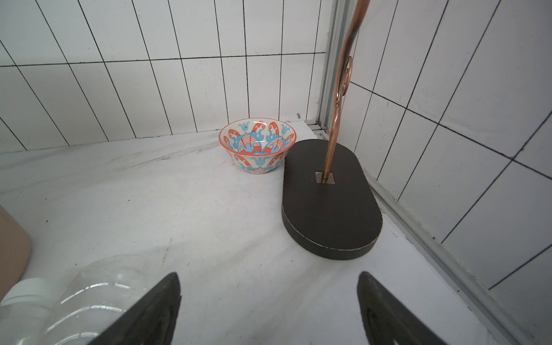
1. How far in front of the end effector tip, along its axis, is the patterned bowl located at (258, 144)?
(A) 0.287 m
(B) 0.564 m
A
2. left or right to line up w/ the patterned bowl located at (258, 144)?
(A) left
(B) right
A
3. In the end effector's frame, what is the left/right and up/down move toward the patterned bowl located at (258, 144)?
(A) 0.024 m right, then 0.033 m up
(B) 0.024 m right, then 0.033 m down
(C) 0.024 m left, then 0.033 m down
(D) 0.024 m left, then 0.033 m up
C
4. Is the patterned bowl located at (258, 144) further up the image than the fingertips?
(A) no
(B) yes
B
